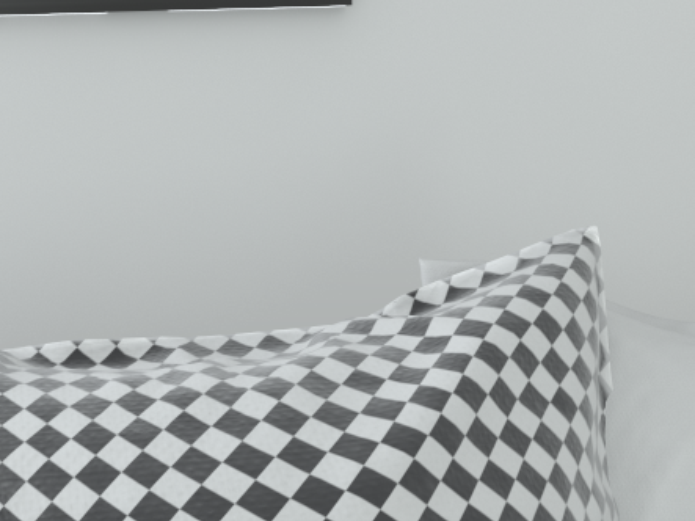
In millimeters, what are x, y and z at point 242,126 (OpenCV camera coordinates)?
(-82, -105, 1082)

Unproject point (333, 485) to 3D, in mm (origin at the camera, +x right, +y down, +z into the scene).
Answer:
(-7, 98, 624)

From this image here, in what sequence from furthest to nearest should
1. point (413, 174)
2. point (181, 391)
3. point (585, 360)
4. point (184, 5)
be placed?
point (413, 174), point (184, 5), point (585, 360), point (181, 391)

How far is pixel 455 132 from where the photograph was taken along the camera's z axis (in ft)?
3.75

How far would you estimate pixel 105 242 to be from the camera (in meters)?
1.06

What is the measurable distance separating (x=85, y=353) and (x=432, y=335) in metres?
0.18

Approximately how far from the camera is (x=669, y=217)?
1222 mm

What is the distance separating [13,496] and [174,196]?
1.63 ft

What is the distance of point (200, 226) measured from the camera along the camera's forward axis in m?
1.08

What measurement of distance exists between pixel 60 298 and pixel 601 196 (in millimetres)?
463

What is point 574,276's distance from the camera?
758 mm

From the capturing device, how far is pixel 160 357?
0.74m

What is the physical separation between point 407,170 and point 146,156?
22 cm

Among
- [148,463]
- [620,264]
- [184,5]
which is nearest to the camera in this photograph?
[148,463]

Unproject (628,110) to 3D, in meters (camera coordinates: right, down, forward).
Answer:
(0.24, -0.13, 1.19)

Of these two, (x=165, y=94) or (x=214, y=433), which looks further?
(x=165, y=94)

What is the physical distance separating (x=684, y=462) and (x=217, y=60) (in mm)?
493

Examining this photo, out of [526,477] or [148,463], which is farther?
[526,477]

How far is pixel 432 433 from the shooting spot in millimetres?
652

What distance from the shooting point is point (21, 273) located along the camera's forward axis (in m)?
1.04

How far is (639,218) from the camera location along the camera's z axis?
1212mm

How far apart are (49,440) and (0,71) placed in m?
0.46
